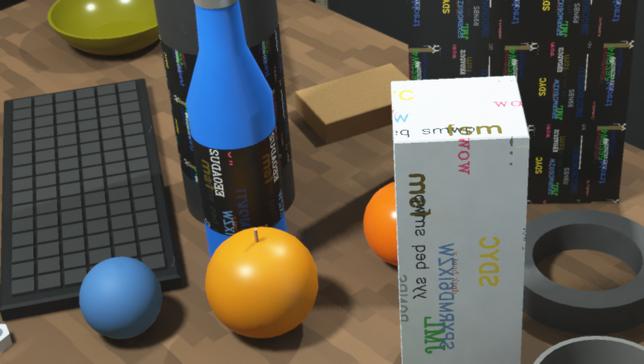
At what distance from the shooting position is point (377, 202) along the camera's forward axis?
0.854m

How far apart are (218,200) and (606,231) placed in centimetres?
28.1

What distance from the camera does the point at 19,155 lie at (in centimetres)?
100.4

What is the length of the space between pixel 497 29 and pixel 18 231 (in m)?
0.393

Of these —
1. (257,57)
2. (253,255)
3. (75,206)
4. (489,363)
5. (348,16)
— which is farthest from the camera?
(348,16)

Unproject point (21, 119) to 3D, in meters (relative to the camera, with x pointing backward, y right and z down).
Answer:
(-1.054, -0.266, -0.056)

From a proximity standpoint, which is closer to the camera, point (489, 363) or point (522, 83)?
point (489, 363)

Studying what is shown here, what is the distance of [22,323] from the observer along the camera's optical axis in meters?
0.852

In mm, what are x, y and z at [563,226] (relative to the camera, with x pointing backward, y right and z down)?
(-865, 176, 32)

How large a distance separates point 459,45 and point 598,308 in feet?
0.689

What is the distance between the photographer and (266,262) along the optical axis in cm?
78.3

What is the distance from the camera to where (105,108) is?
1.059 meters

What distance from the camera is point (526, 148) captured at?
0.630 metres

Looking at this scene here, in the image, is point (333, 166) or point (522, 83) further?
point (333, 166)

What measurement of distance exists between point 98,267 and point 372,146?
29.2 cm

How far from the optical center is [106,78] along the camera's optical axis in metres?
1.137

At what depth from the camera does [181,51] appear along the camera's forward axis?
844 mm

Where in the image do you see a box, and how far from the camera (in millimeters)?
(460, 218), 658 millimeters
